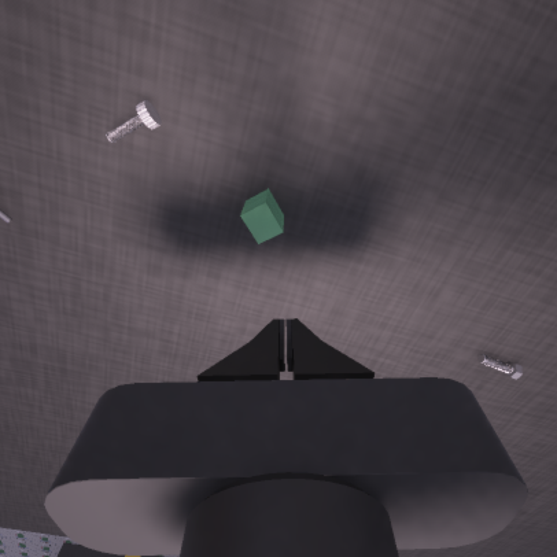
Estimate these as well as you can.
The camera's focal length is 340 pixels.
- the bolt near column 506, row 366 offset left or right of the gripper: right: 19.2 cm
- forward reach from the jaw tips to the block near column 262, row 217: 6.7 cm
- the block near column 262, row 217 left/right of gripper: left
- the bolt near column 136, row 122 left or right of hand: left
